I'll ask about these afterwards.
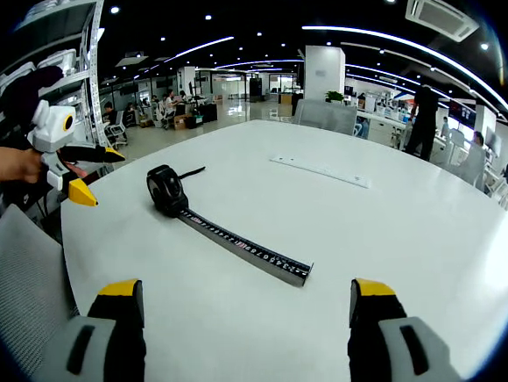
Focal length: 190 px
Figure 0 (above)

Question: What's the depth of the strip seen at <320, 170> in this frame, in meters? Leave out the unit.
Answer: 0.486

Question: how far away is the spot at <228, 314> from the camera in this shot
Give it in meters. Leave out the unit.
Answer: 0.173

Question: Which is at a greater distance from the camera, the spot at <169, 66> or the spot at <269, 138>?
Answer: spot at <169, 66>

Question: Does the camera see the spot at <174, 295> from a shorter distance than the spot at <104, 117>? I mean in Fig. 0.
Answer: yes

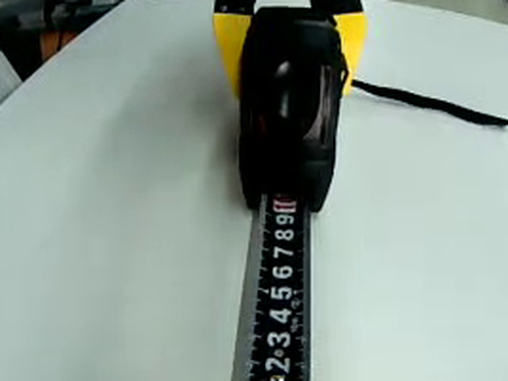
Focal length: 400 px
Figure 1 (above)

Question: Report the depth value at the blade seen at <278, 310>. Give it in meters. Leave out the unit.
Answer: 0.142

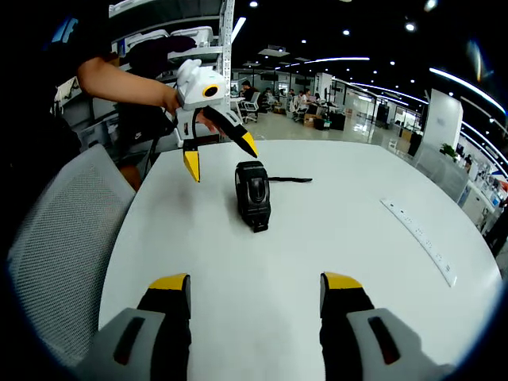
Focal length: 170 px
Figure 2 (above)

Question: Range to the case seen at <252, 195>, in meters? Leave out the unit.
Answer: 0.239

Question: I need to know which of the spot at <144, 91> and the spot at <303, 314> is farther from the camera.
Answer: spot at <144, 91>

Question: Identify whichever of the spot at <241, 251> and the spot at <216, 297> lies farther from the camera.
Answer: spot at <241, 251>

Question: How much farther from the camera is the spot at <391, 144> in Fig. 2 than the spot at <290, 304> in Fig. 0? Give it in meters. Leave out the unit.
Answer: 3.610

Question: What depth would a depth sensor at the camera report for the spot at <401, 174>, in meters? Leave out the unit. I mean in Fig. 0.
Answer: 0.495

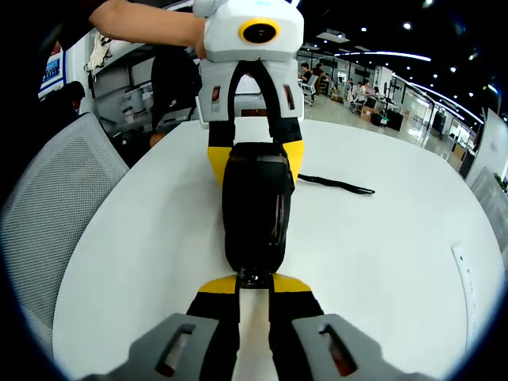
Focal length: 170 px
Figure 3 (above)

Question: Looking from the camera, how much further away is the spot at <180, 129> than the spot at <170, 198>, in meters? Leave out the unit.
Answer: 0.194

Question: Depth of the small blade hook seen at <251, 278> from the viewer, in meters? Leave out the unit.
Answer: 0.107

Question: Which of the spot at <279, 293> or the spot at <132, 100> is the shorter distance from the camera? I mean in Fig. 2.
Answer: spot at <279, 293>

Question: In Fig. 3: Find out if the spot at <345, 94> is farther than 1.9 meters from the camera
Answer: yes

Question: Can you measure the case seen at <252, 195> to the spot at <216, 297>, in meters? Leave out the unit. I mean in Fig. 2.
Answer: 0.146

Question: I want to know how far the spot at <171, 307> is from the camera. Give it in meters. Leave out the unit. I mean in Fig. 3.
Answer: 0.102

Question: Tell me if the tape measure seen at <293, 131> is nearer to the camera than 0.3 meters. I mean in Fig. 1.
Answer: yes

